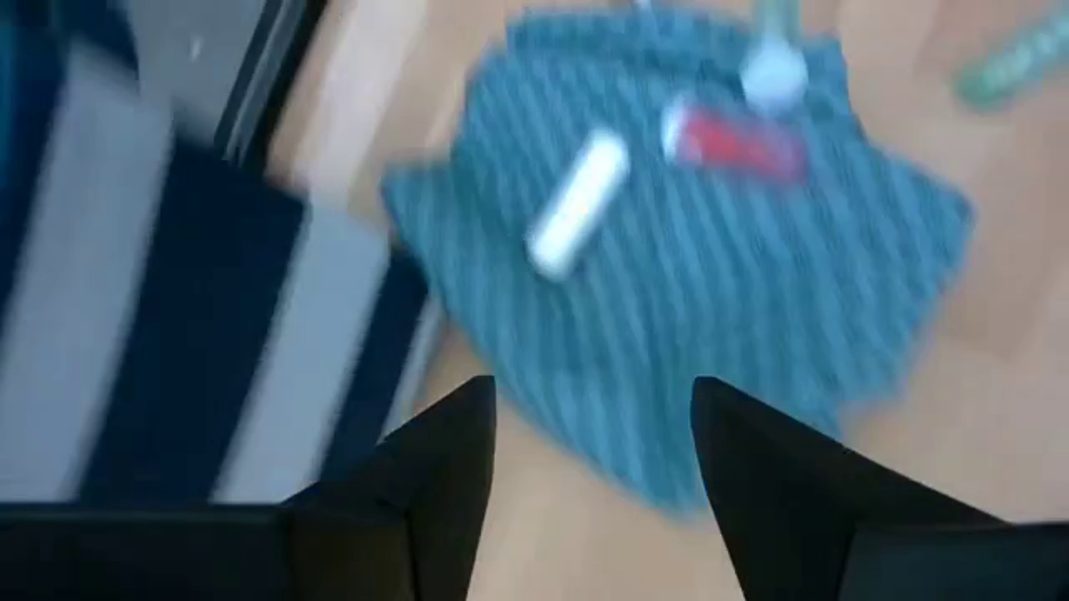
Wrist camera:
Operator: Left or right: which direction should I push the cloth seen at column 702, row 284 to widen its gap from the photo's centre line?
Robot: right
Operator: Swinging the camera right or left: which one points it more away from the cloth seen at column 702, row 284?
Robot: left
